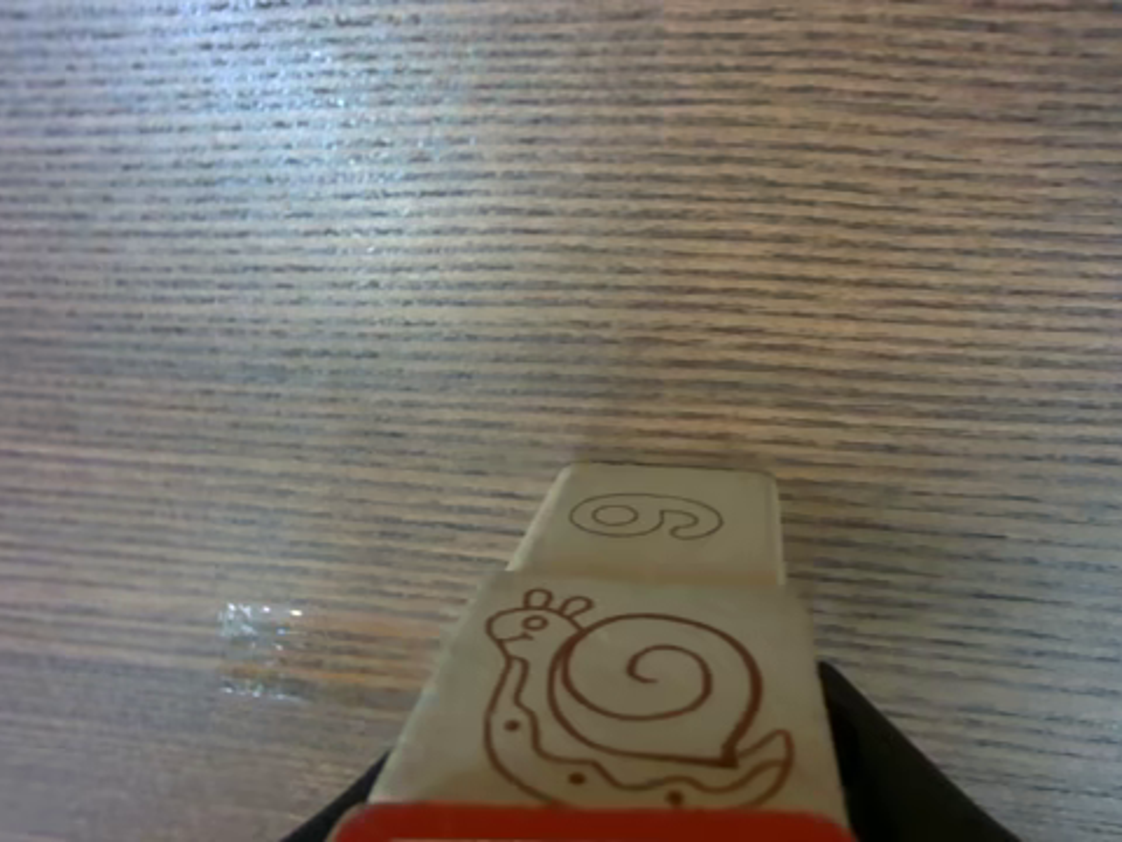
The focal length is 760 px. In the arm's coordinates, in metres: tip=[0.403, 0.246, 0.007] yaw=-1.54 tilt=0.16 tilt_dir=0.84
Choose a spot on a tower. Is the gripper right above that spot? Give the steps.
Tower: at (634, 679)
Spot straight below the gripper: (672, 610)
Gap right in the image ≈ 0.001 m
Gap up in the image ≈ 0.022 m (measured parallel to the ground, though from here the point appears below the landing spot)
Image right, in the arm's axes = (cos(yaw), sin(yaw)) = (cos(-1.54), sin(-1.54)) = (0.031, -1.000)
Image up, in the arm's axes = (-sin(yaw), cos(yaw)) = (1.000, 0.031)
Move = gap right × image right + gap up × image up = 0.001 × (0.031, -1.000) + 0.022 × (1.000, 0.031) = (0.022, 0.000) m
Goal = tip + move = (0.403, 0.246) + (0.022, 0.000) = (0.425, 0.246) m
Distance to move = √(0.022² + 0.000²) = 0.022 m
Lined up (within 0.02 m)? 0.022 ≥ 0.02, so no
